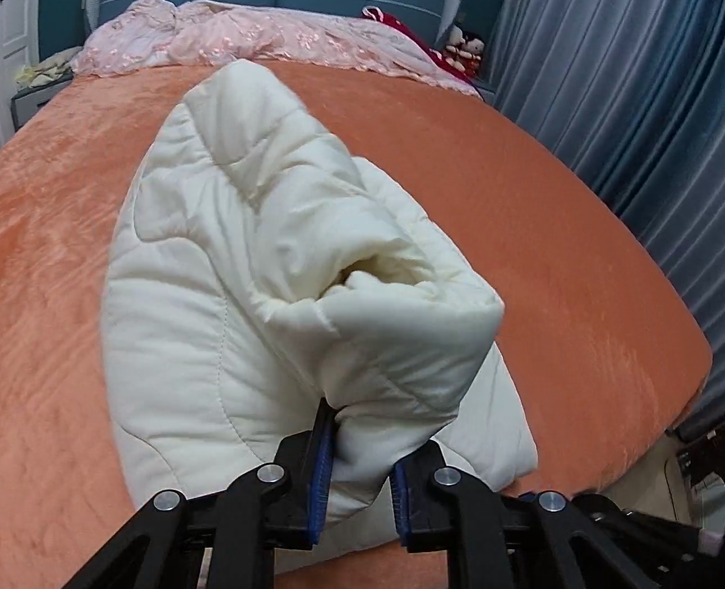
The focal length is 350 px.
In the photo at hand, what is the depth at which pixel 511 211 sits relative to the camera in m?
0.59

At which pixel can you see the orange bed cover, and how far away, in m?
(555,218), 0.640 m

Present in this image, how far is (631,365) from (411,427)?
0.50 metres

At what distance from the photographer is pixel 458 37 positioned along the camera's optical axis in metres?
1.64

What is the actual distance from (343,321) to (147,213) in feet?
0.49

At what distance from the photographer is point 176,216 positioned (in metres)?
0.16

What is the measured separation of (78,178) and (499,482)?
0.70 m

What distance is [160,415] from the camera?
126 millimetres

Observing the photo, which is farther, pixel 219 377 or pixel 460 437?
pixel 460 437

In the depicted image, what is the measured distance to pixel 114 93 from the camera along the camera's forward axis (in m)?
0.70

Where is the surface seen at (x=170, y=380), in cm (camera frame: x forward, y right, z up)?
(13.1, -8.4, -3.6)

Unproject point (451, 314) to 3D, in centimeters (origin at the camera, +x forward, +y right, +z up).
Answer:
(8.3, 2.2, -0.5)

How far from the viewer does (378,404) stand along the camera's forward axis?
0.09m

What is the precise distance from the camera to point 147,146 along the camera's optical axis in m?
0.50

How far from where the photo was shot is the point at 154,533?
5.0 cm

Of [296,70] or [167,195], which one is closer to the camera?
[167,195]

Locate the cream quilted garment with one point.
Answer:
[269, 291]

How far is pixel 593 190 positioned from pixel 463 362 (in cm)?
170.6

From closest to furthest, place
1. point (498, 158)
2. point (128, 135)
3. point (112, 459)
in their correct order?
point (112, 459) < point (128, 135) < point (498, 158)
